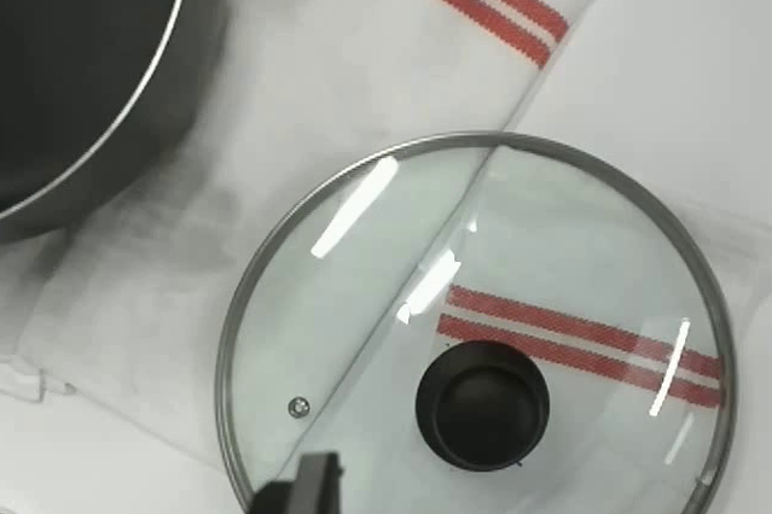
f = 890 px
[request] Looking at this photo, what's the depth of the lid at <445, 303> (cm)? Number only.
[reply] 42.5
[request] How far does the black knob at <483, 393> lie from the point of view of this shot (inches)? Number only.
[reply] 14.6
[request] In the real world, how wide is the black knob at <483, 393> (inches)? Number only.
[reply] 2.2
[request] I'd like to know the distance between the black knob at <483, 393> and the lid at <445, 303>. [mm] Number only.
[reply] 71
